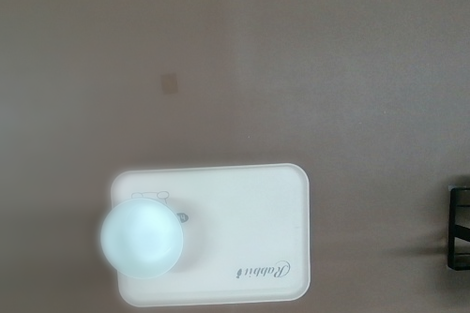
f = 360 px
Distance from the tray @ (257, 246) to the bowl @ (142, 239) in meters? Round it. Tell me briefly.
Just about 0.18 m.
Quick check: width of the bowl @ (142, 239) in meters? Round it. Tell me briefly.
roughly 0.12 m
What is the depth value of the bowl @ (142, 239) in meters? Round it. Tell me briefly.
Approximately 0.56 m.
